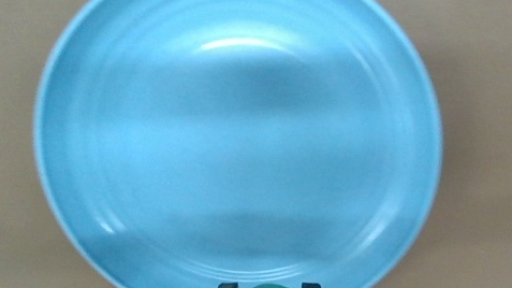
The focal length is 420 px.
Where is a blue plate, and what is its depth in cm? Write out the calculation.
Pixel: (237, 126)
Opposite edges: (36, 148), (438, 115)
Size in the image = sqrt((438 - 36)^2 + (148 - 115)^2) = 403 px
Actual size: about 19.4 cm
Depth = focal length * actual size / size in the image = 420 * 19.4 / 403 = 20.2 cm
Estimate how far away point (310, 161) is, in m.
0.226
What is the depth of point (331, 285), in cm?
23.4
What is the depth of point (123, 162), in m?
0.223
